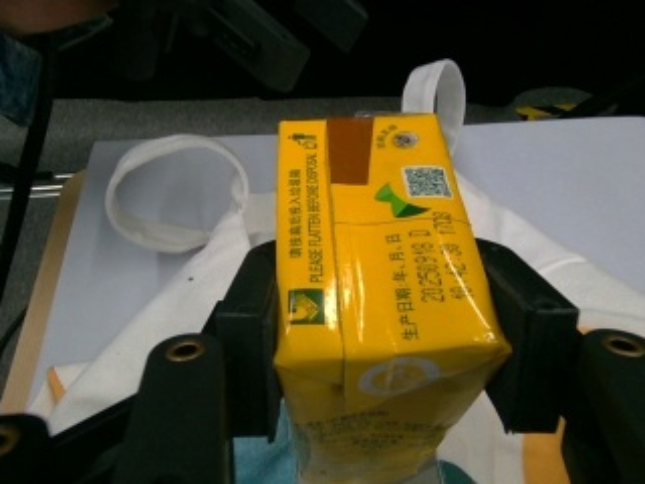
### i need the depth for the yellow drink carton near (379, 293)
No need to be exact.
7 cm

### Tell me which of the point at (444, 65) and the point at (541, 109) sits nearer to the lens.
the point at (444, 65)

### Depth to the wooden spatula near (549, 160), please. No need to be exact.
wooden spatula not visible

